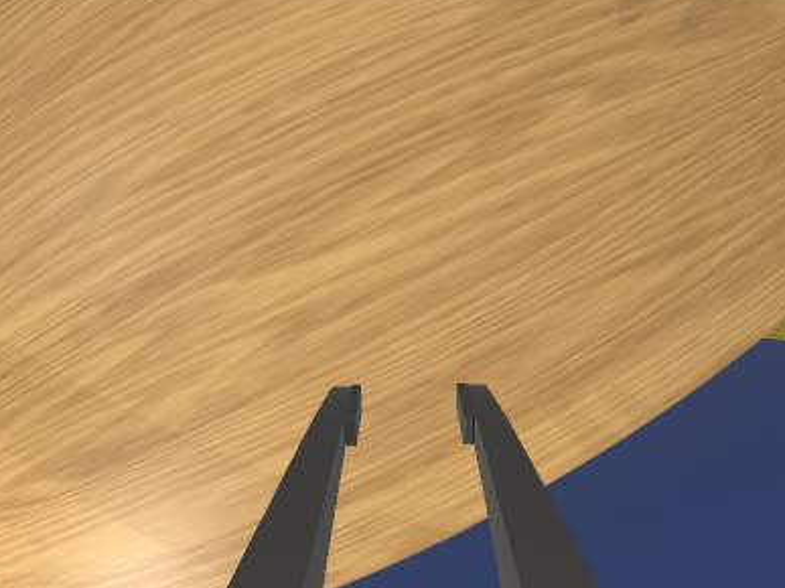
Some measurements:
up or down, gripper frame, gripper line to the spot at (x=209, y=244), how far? Up: 1.2 cm
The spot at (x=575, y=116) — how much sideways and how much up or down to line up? Right: 8.6 cm, up: 7.3 cm
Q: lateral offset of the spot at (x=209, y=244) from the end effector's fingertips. Left: 9.4 cm
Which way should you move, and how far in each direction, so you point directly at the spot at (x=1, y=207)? Left: 22.5 cm, up: 3.5 cm
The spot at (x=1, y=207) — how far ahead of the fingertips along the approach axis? ~12.3 cm
